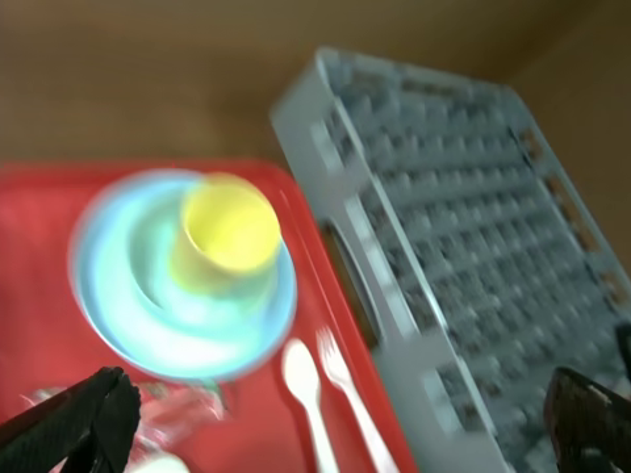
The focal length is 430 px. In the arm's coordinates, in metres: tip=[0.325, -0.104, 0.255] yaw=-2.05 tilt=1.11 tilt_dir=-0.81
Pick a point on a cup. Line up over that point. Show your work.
Cup: pixel (228, 241)
Spot straight below the gripper: (121, 457)
Offset right in the image ≈ 0.025 m
Offset up in the image ≈ 0.141 m
Image right, in the arm's axes = (cos(yaw), sin(yaw)) = (cos(-2.05), sin(-2.05)) = (-0.461, -0.887)
Image up, in the arm's axes = (-sin(yaw), cos(yaw)) = (0.887, -0.461)
Move = offset right × image right + offset up × image up = 0.025 × (-0.461, -0.887) + 0.141 × (0.887, -0.461) = (0.114, -0.087) m
New position = tip + move = (0.325, -0.104) + (0.114, -0.087) = (0.439, -0.191) m
Length of the move = √(0.114² + (-0.087)²) = 0.143 m
Lined up already (within 0.02 m)? 0.143 ≥ 0.02, so no
